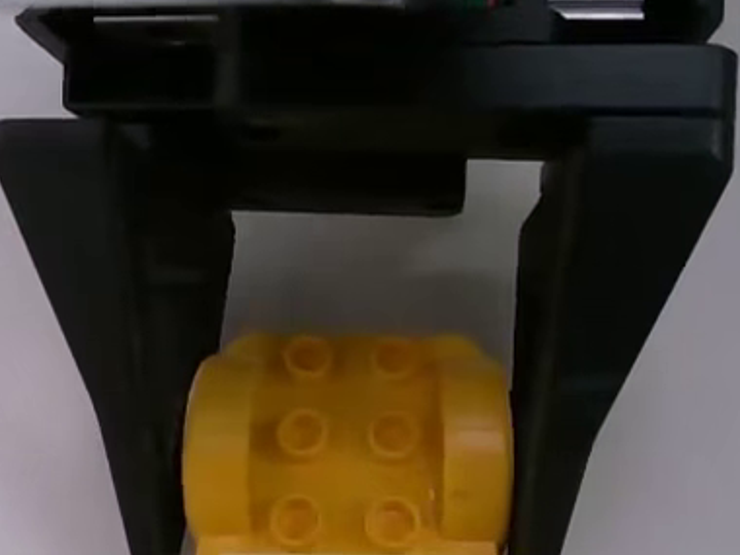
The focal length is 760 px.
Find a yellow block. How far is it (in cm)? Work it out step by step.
Position in the image: (326, 443)
Edges: (183, 468), (510, 459)
Size in the image = √((510 − 183)² + (468 − 459)²) = 327 px
Physical size ≈ 5.4 cm
Depth = focal length × physical size / size in the image = 760 × 5.4 / 327 = 12.6 cm
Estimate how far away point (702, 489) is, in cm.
15.2
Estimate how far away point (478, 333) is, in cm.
17.4
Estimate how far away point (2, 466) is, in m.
0.162
